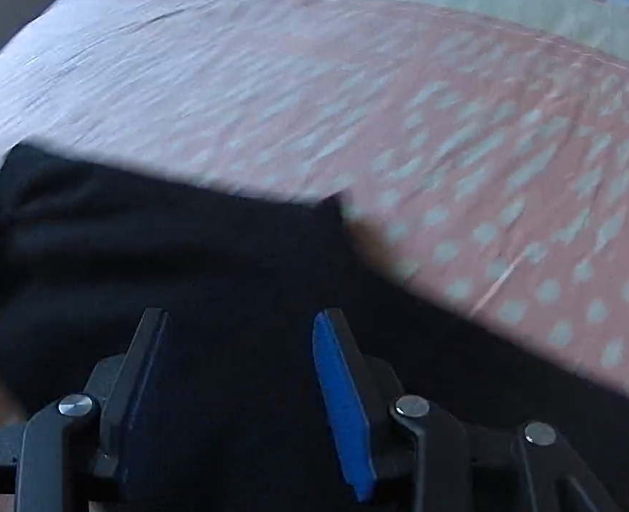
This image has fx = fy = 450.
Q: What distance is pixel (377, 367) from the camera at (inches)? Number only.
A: 3.7
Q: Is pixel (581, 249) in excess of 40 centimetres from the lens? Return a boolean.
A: false
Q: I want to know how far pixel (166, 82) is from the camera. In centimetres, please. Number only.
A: 31.8
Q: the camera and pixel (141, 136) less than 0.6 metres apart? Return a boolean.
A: true
